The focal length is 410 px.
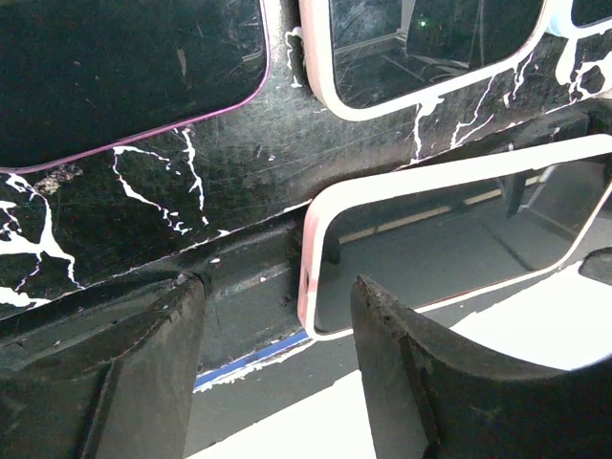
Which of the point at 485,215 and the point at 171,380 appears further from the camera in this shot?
the point at 485,215

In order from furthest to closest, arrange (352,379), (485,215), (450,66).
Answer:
(352,379), (485,215), (450,66)

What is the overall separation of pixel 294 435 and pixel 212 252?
15.9 cm

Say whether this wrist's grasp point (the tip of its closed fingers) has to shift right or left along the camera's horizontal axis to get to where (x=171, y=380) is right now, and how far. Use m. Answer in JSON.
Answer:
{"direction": "left", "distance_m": 0.023}

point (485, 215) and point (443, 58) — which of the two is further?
point (485, 215)

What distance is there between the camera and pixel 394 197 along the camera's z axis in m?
0.145

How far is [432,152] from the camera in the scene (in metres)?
0.155

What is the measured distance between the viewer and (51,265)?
0.112 meters

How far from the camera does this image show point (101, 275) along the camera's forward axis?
0.400 feet

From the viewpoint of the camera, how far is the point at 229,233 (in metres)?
0.139

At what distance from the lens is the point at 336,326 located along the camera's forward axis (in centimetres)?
17.6

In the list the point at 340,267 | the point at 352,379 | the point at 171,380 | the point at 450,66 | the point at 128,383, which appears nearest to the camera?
the point at 128,383

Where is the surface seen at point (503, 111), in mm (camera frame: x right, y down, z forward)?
(74, -45, 160)

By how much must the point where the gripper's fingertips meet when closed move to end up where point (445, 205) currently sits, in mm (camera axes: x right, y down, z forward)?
(63, -28, 11)

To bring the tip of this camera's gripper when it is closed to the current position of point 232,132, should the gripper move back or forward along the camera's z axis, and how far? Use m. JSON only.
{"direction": "back", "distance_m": 0.034}

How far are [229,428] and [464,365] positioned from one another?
173mm

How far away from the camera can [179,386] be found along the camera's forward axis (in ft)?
0.352

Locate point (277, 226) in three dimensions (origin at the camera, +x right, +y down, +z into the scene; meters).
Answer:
(-0.010, -0.001, 0.146)

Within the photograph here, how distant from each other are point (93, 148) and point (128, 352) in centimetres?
4.8

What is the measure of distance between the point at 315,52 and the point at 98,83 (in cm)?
5.1

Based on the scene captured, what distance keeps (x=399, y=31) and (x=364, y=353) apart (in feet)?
0.290

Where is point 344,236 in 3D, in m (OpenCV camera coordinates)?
(0.013, 0.003, 0.146)

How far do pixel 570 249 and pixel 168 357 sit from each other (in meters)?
0.216

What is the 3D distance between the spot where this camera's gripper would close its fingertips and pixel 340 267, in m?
0.024

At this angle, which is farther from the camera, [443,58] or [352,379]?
[352,379]

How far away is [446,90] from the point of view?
125mm

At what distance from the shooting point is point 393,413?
0.304ft
